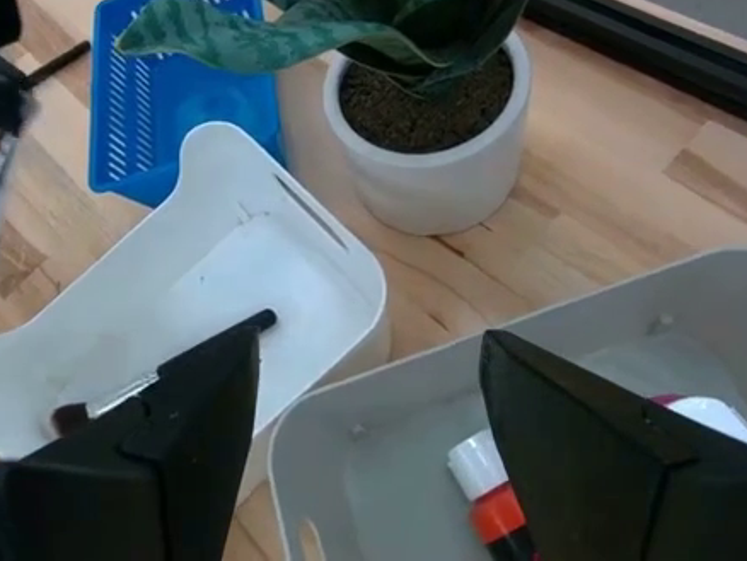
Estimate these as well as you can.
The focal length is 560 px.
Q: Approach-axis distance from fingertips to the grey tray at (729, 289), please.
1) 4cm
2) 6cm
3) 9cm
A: 3
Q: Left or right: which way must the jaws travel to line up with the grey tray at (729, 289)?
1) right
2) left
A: 1
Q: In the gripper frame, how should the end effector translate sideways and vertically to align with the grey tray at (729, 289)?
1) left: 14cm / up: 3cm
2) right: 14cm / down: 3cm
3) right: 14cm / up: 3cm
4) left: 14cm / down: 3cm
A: 2
